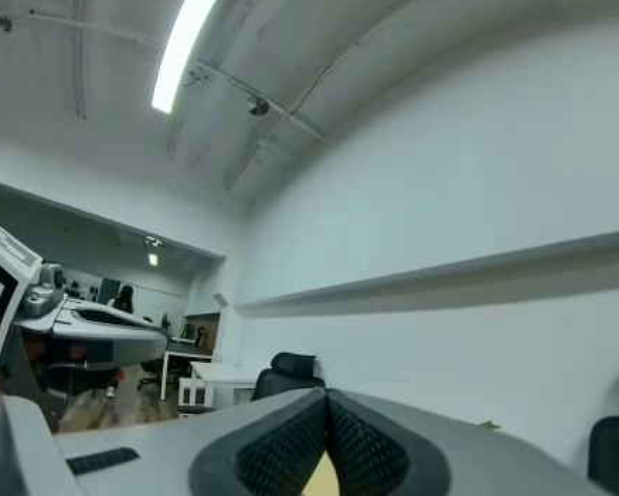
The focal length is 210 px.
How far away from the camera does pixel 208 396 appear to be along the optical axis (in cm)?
127.8

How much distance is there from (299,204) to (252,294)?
0.97 metres

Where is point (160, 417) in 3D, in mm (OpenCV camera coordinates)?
(-1694, 1742, 1652)

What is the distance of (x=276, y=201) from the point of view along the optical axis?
238.6 cm

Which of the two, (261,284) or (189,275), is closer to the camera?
(261,284)

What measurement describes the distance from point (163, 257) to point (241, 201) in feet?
11.91

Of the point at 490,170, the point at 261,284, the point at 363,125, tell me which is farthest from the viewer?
the point at 261,284

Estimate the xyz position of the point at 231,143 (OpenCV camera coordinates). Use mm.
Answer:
(-934, -1267, 2495)

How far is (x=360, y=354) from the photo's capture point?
41.43 inches

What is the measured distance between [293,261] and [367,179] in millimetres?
793

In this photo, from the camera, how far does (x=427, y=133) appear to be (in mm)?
1051

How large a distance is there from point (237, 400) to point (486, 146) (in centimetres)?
288.6

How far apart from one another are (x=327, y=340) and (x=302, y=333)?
0.948ft

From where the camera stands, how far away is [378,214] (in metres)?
1.12

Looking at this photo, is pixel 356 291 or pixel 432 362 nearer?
pixel 432 362

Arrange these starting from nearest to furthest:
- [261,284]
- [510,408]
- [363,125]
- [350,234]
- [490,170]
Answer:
[510,408] < [490,170] < [350,234] < [363,125] < [261,284]

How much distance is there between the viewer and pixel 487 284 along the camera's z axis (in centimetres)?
69.6

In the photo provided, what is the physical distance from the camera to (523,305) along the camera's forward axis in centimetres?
55.7

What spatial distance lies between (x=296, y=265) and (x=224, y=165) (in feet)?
6.76

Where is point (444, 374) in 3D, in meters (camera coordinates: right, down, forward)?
(0.558, 0.509, 0.685)

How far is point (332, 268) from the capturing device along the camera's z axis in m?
1.27

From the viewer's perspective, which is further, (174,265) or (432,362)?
(174,265)

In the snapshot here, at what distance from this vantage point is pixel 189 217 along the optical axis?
8.499 feet
